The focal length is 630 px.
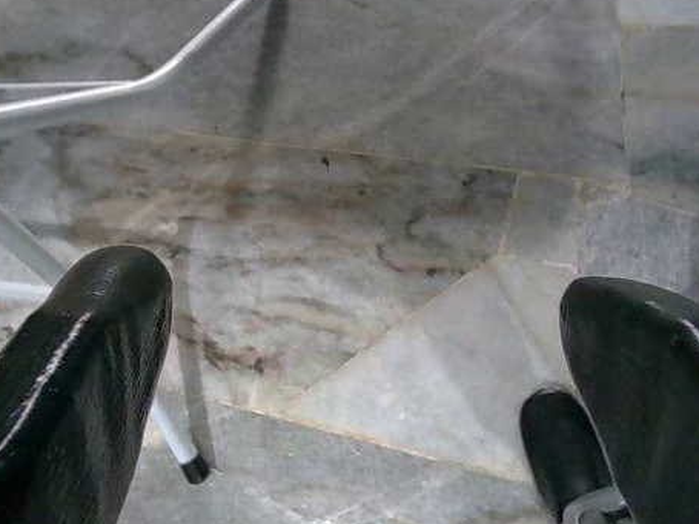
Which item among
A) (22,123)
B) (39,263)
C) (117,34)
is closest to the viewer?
(22,123)

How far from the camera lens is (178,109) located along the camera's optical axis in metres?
0.759

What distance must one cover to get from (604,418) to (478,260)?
57.1cm

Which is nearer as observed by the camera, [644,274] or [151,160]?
[644,274]

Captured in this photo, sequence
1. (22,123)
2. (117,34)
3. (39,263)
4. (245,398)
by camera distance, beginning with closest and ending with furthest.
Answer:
(22,123) < (39,263) < (245,398) < (117,34)

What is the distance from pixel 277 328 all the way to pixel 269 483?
17.2 centimetres

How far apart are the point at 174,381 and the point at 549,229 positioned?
0.461m

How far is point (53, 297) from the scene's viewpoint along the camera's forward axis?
0.077m

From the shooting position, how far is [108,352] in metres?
0.070

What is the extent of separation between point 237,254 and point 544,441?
38.8 centimetres

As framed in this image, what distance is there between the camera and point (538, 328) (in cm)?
63.5

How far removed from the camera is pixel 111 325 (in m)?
0.071

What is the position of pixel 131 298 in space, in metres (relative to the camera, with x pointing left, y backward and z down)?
(0.028, -0.078, 0.005)

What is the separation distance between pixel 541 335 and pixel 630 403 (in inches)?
22.58

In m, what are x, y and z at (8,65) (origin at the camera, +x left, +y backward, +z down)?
(0.479, -0.840, -0.276)

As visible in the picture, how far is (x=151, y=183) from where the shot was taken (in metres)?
0.764

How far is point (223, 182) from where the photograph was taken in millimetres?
737

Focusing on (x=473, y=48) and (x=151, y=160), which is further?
(x=151, y=160)

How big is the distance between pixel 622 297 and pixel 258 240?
0.651 metres

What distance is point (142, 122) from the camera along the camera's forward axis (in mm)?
773

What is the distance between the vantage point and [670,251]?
61.1cm

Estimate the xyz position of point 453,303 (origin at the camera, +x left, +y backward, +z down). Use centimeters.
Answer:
(-11.0, -65.7, 4.4)
